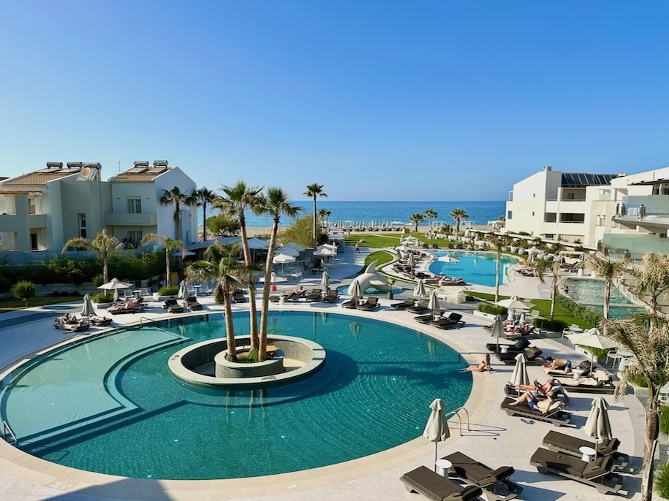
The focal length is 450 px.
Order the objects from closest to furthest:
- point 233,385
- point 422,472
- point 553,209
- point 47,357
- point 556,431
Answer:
1. point 422,472
2. point 556,431
3. point 233,385
4. point 47,357
5. point 553,209

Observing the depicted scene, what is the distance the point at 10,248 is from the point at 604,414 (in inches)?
1579

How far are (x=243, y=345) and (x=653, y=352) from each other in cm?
1508

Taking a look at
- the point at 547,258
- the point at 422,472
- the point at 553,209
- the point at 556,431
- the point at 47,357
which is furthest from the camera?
the point at 553,209

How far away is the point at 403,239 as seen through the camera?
60.6 metres

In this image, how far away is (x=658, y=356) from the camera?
24.9ft

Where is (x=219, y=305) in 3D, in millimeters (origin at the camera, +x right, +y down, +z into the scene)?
(-6676, 3213, 26081)

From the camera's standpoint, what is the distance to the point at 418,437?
11.8 metres

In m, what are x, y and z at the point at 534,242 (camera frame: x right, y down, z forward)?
(22.77, -0.86, 51.51)

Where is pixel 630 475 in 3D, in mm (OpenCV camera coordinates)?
(6380, 4847, 9792)

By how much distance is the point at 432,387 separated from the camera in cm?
1504

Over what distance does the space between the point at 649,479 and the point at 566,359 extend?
34.0 ft

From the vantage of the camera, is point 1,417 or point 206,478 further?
point 1,417

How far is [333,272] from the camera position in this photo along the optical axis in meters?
38.8

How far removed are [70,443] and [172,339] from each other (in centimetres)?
886

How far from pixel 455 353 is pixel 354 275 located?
18898mm

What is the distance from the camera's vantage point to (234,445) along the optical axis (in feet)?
37.8

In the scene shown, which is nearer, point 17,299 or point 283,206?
point 283,206

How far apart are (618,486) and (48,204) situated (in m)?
39.2

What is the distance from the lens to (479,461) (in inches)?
407

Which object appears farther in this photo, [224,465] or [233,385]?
[233,385]

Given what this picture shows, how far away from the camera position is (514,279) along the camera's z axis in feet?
120

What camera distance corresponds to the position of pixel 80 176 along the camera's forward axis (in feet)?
128
